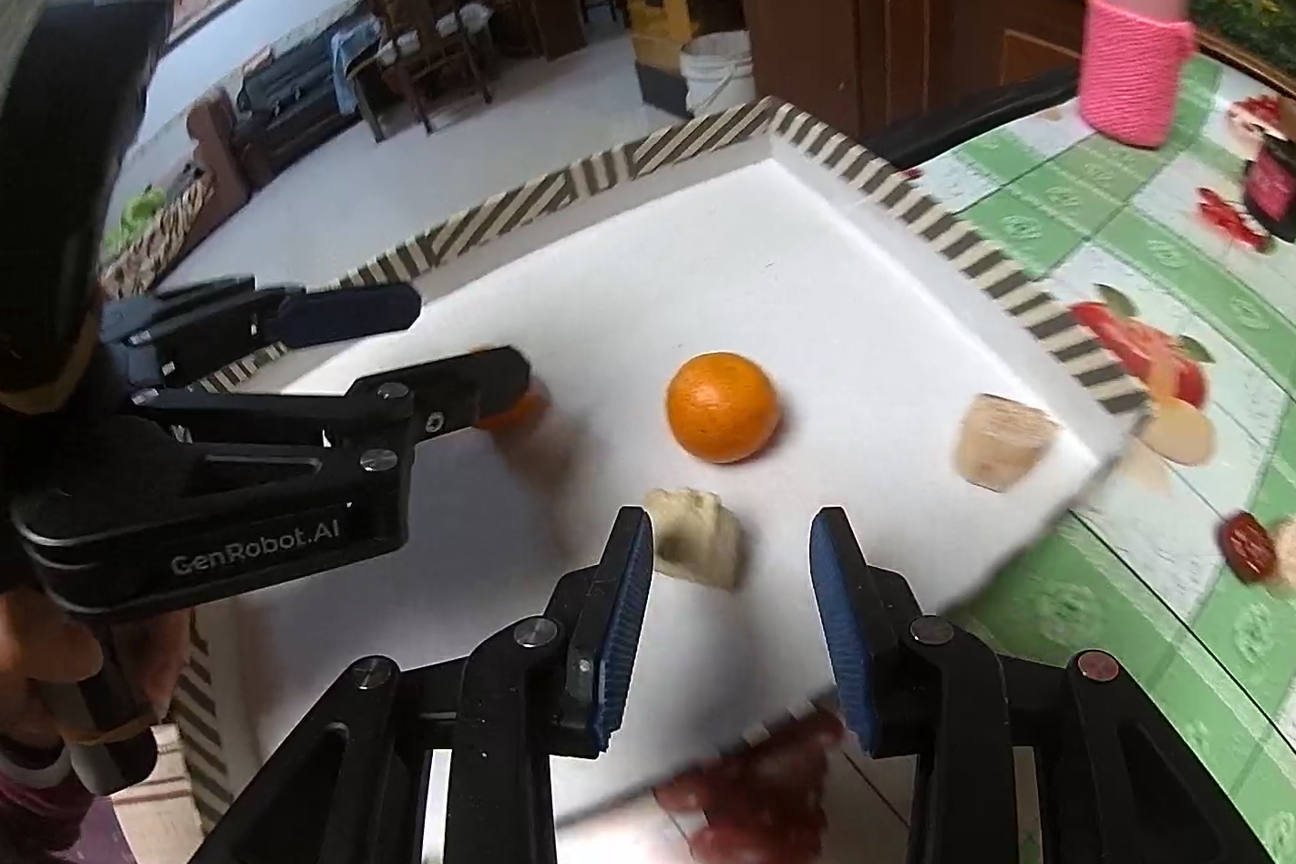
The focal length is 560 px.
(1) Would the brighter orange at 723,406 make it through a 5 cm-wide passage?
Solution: Yes.
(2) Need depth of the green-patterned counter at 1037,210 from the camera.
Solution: Roughly 25.9 cm.
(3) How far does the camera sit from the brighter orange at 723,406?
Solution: Roughly 16.2 cm.
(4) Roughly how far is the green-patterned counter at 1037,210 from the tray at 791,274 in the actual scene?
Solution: Roughly 15.2 cm.
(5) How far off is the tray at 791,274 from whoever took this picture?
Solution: Roughly 22.9 cm.
